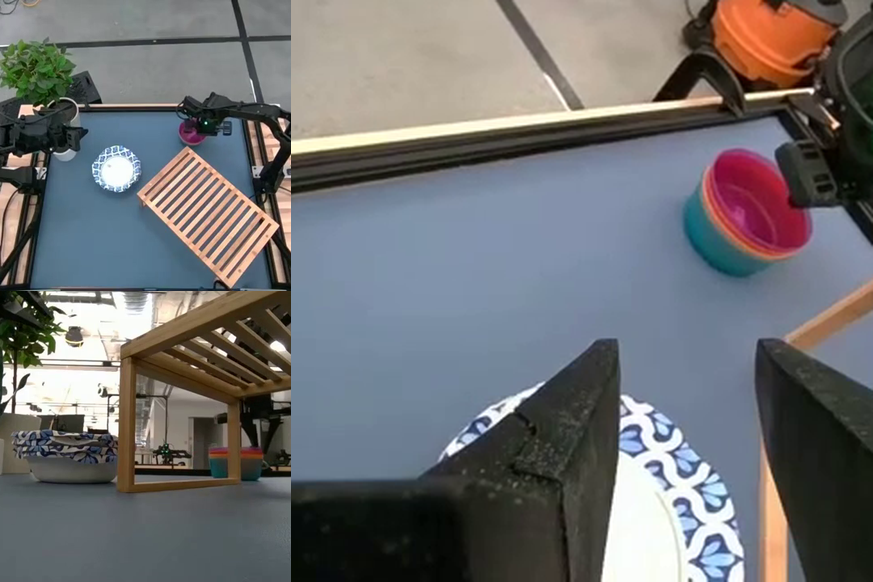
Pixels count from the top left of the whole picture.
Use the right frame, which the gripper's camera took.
Input: Please say distance from gripper finger tip until the white bowl at (667,477). Round it. Tell me briefly.
Output: Close to 29cm.
